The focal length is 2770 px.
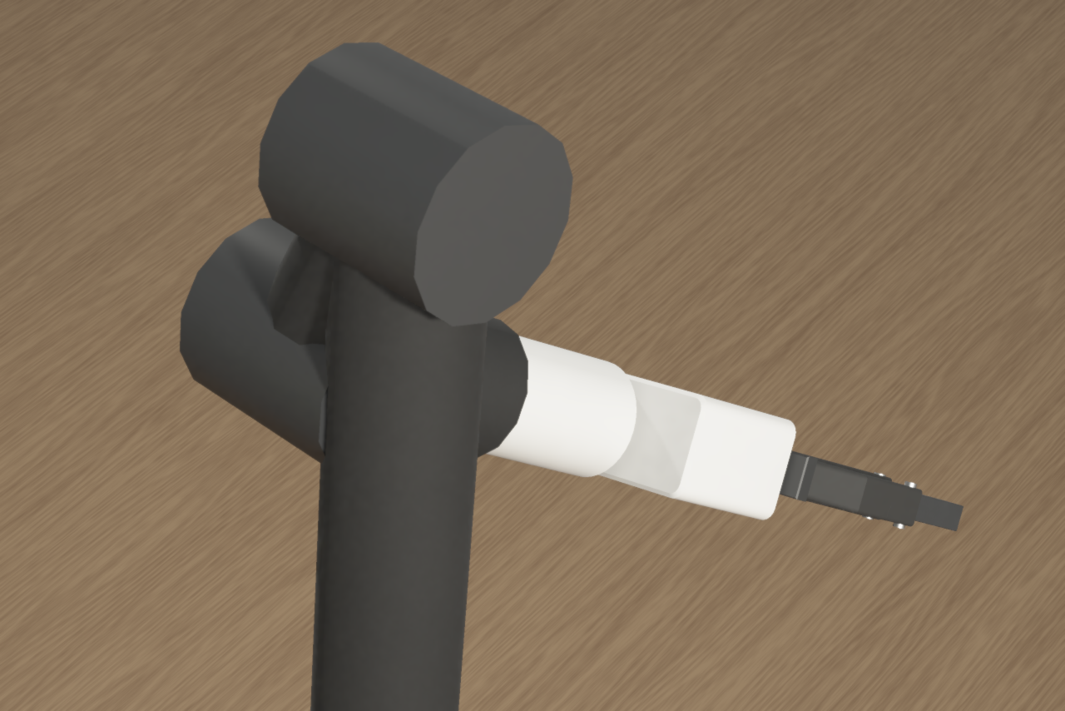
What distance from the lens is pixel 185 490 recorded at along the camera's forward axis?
2665 mm

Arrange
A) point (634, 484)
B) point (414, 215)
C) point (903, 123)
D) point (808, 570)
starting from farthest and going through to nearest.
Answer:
point (903, 123) → point (808, 570) → point (634, 484) → point (414, 215)

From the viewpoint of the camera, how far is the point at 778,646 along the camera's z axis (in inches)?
96.44

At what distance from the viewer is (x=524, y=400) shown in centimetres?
91.9

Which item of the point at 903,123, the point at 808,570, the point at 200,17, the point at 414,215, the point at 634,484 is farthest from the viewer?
the point at 200,17

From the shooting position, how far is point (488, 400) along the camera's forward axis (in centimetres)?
90.8

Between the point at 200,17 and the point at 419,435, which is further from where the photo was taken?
the point at 200,17

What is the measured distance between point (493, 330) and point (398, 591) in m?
0.103

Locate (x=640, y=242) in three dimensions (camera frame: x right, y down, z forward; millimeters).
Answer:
(114, -120, 2940)

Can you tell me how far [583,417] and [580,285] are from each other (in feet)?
6.386

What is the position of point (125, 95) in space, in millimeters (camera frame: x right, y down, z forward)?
(-476, -304, 3232)

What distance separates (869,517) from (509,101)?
2.184 m

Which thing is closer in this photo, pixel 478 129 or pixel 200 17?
pixel 478 129

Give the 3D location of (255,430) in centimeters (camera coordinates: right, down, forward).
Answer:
(-27.4, 7.4, 273.2)

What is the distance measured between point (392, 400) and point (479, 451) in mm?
102

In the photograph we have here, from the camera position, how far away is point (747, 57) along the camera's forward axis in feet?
10.546

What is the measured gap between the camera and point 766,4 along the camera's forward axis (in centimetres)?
330.5

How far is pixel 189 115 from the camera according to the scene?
3190 millimetres

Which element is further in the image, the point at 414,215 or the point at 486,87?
the point at 486,87

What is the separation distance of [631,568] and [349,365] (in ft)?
5.679

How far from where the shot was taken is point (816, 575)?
2518 mm

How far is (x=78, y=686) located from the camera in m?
2.463

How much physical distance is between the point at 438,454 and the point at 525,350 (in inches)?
3.93
